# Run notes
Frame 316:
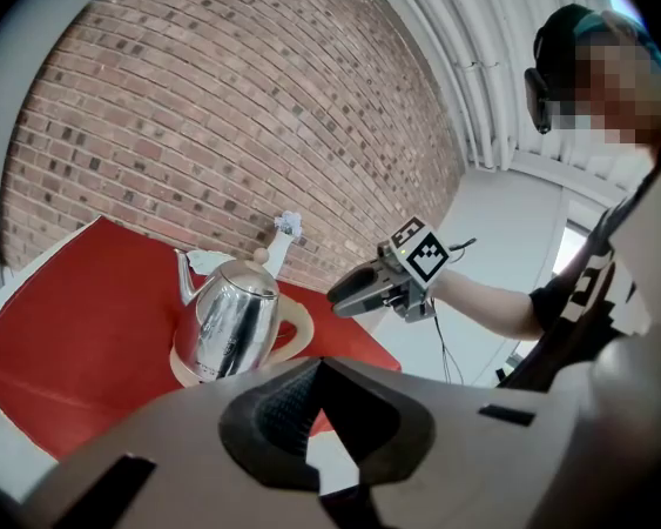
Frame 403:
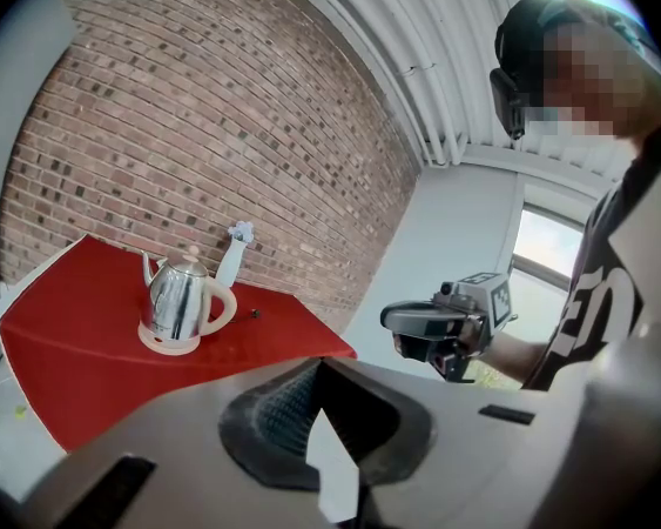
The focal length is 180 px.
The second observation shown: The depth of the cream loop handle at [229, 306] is 36.8 centimeters.
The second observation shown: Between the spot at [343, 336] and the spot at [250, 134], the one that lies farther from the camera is the spot at [343, 336].
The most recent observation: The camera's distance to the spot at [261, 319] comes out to 67.8 centimeters.
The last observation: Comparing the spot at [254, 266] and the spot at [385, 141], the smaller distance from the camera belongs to the spot at [254, 266].
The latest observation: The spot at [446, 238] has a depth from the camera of 156.7 centimeters.
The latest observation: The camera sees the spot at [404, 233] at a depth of 184.2 centimeters.
